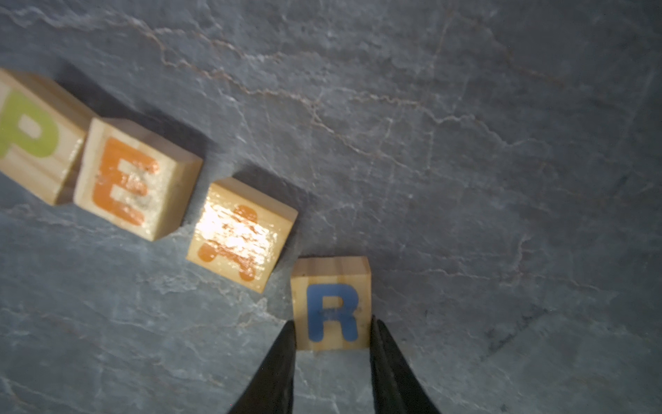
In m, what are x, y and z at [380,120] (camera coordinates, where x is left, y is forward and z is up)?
(-0.018, 0.085, 0.029)

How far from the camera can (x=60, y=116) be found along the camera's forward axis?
7.3cm

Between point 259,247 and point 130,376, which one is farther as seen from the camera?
point 130,376

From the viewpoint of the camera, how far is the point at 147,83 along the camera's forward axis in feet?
0.272

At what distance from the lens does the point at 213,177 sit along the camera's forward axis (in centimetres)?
9.1

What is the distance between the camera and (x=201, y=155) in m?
0.089

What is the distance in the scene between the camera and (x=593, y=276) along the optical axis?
99 mm

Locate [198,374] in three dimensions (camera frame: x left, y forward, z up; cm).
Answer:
(6.3, 11.3, -7.4)

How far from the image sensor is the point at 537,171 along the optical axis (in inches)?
3.49

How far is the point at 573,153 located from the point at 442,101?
53mm

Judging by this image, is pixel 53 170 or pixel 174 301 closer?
pixel 53 170

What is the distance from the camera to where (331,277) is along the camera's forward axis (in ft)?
0.284

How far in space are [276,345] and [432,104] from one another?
0.097 meters

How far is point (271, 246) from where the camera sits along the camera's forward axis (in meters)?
0.082

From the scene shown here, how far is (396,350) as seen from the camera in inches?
3.20

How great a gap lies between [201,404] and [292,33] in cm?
15.9

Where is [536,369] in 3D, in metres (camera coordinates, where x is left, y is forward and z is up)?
(-0.096, 0.110, -0.071)

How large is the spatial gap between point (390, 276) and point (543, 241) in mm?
63

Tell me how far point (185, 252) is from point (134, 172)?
1.41 inches
